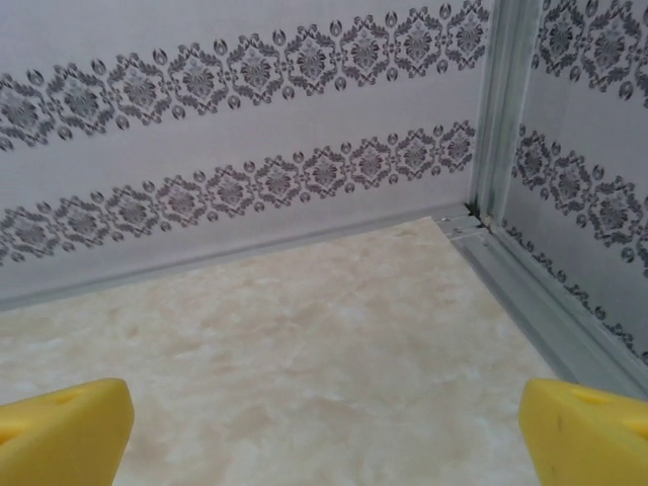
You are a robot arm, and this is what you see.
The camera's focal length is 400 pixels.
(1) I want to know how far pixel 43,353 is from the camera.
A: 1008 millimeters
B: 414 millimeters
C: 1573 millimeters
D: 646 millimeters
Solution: B
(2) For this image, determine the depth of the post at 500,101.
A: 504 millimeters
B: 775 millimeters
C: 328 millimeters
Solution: A
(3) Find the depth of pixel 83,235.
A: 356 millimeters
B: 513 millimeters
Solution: B
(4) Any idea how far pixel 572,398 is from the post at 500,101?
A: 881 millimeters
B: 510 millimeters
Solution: B
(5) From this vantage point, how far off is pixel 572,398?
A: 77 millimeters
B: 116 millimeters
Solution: A
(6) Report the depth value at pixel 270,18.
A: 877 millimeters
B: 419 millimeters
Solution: B
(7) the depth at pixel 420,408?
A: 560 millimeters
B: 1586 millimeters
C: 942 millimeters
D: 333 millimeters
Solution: D
